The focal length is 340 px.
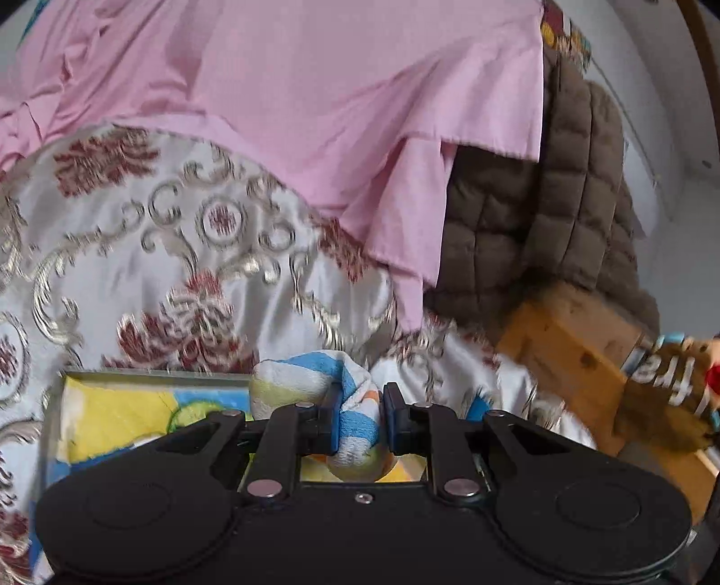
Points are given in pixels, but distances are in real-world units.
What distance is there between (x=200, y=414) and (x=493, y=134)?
618mm

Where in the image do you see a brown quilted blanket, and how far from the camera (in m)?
[539, 215], 0.510 m

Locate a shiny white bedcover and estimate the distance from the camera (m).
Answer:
(180, 251), 0.326 m

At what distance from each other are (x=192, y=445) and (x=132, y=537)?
4.1 cm

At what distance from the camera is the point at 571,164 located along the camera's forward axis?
0.47 meters

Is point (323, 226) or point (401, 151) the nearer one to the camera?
point (323, 226)

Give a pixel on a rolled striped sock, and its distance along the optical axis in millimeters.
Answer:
(315,382), 138 millimeters

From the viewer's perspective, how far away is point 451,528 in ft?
0.16

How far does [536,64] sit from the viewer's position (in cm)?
47.9

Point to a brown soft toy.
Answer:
(666,404)

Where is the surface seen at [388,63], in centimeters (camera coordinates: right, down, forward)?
(6.1, -61.9, 67.8)

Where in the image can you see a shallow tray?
(53,404)

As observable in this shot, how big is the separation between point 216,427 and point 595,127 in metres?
0.71

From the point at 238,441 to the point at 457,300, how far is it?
21.98 inches

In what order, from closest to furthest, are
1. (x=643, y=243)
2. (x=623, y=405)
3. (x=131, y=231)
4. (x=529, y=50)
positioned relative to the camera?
1. (x=131, y=231)
2. (x=623, y=405)
3. (x=529, y=50)
4. (x=643, y=243)

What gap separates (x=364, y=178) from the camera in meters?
0.70

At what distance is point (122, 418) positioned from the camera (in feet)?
0.77

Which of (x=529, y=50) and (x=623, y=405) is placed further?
(x=529, y=50)

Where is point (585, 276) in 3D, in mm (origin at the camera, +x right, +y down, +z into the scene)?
(346, -55, 443)

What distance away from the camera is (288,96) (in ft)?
2.09

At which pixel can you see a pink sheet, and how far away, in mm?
(315, 98), 668 mm

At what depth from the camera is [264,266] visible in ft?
1.22

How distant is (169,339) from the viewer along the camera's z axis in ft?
0.98
